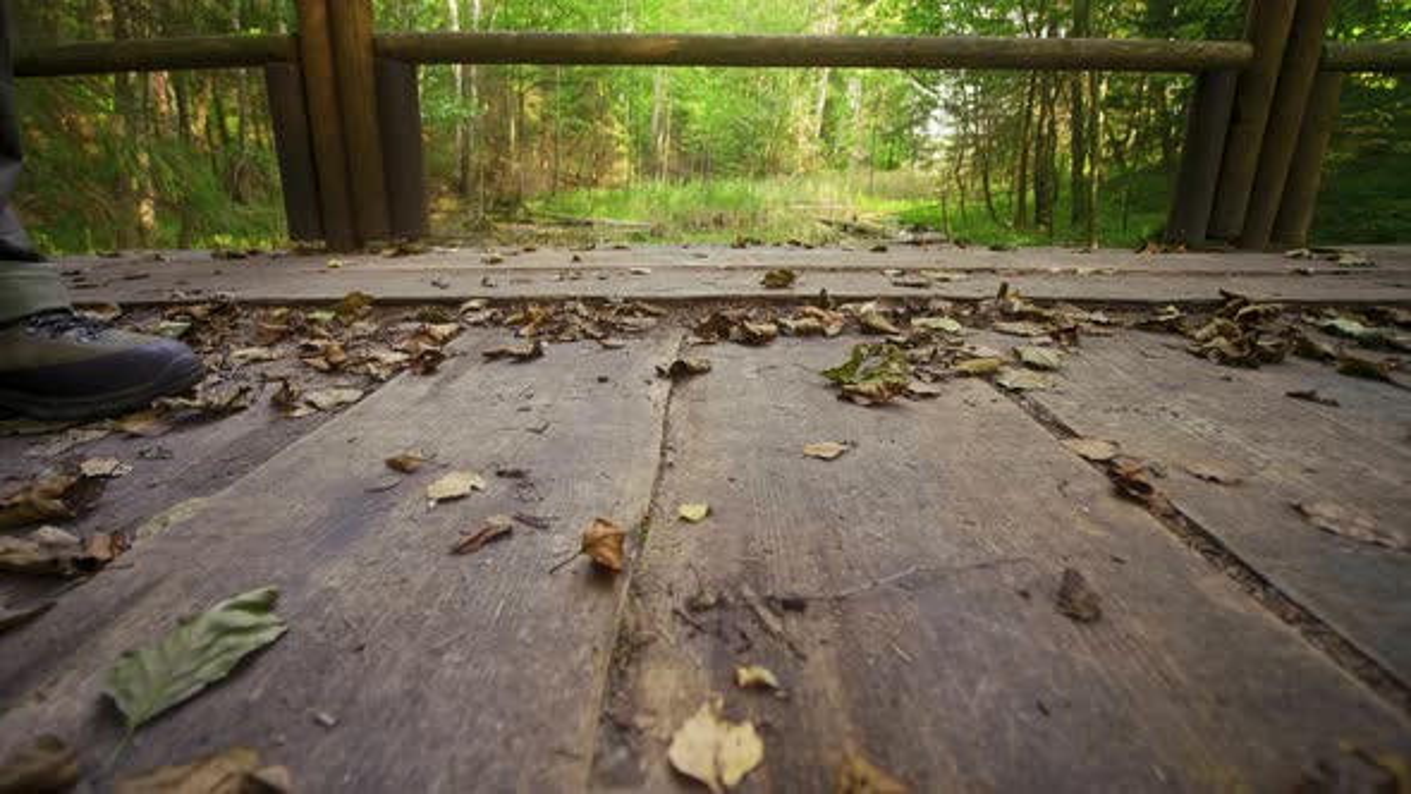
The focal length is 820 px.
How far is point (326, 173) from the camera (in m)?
2.869
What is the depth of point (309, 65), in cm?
274.9
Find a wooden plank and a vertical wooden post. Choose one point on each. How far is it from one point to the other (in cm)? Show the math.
Wooden plank: at (828, 53), depth: about 283.9 cm
Vertical wooden post: at (402, 149), depth: about 293.1 cm
Gap in the image plane: about 153.6 cm
Depth gap = 293.1 - 283.9 = 9.2 cm
Total distance = sqrt(gap in the image plane^2 + depth gap^2) = sqrt(153.6^2 + 9.2^2) = 153.9 cm
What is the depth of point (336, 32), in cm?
275.5
